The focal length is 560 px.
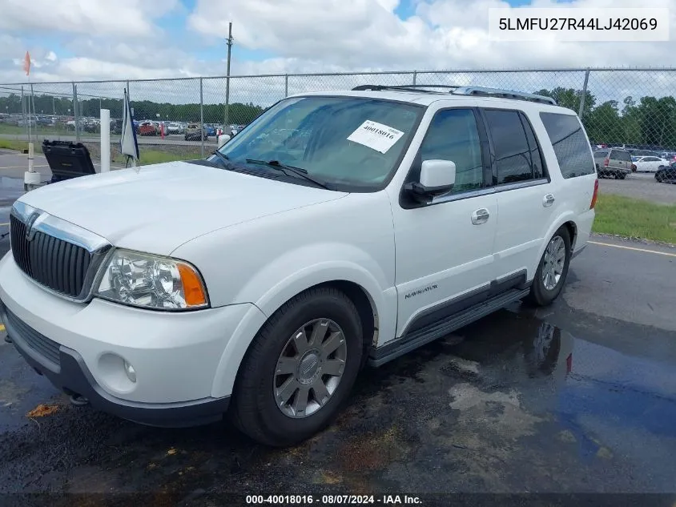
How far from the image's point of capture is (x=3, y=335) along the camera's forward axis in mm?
4338

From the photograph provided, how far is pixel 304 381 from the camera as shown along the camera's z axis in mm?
2986

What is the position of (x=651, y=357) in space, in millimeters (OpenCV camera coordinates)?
(2504, 832, 4482)

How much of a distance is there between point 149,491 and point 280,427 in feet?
2.22

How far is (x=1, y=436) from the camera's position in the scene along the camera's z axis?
301 cm

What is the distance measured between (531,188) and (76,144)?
5646 mm

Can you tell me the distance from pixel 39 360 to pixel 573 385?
3.32 meters

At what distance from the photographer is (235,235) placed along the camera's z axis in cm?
257

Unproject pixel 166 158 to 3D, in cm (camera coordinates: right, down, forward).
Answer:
(-515, -287, 1690)

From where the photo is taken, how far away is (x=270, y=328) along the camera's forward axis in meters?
2.68

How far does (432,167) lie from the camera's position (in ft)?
10.6

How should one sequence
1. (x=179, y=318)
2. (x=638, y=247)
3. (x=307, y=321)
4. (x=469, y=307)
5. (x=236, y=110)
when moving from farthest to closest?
(x=236, y=110) > (x=638, y=247) > (x=469, y=307) > (x=307, y=321) > (x=179, y=318)

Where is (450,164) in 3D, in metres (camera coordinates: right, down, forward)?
(0.67, -0.53, 3.36)

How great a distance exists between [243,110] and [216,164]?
10600 mm

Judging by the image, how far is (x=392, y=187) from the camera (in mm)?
3311

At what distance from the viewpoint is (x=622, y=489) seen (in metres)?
2.79

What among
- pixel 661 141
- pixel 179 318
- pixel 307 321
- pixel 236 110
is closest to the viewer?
pixel 179 318

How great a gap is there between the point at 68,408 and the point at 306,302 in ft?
5.47

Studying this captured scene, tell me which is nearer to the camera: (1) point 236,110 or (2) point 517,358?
(2) point 517,358

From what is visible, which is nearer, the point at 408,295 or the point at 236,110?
the point at 408,295

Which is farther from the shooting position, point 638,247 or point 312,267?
point 638,247

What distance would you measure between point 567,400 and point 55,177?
681 centimetres

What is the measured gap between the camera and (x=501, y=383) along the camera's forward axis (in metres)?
3.90
